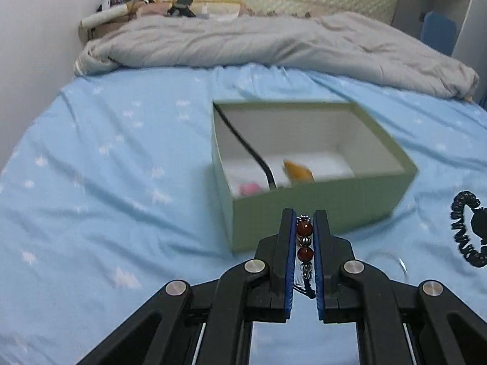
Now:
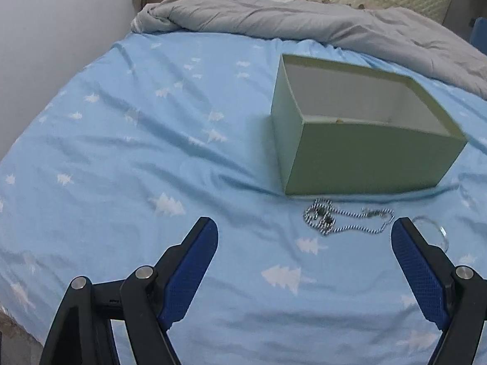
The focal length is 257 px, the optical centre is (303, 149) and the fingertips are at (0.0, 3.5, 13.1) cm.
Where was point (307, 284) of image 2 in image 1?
[264, 343]
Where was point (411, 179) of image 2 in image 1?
[363, 216]
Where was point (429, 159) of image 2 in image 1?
[379, 195]
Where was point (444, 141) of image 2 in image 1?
[394, 179]
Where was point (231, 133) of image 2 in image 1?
[173, 190]
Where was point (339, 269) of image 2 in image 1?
[293, 324]
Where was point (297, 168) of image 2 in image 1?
[236, 231]
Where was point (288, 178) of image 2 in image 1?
[231, 238]
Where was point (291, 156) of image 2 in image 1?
[229, 220]
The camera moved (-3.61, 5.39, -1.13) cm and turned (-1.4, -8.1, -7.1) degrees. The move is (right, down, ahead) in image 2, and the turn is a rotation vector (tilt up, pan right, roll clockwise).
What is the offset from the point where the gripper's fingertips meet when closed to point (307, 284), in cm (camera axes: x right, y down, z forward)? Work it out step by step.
Same point in image 1: (264, 343)
Lens distortion: too large to triangulate
Estimated depth: about 21.9 cm
Right of the camera: about 0.3 cm
Down from the camera: about 12.8 cm
Offset = (right, down, depth) - fingertips = (0.3, 12.8, 21.9) - (0.0, 3.5, 13.1) = (0.3, 9.3, 8.8) cm
Would the fingertips close on that exact spot? no
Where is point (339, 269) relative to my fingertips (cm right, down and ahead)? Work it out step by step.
Same point in image 1: (293, 324)
Lens distortion: too large to triangulate
Estimated depth: about 23.8 cm
Right of the camera: about 3.6 cm
Down from the camera: about 12.1 cm
Offset = (right, down, depth) - fingertips = (3.6, 12.1, 23.8) - (0.0, 3.5, 13.1) = (3.6, 8.6, 10.7) cm
Would the fingertips close on that exact spot? no
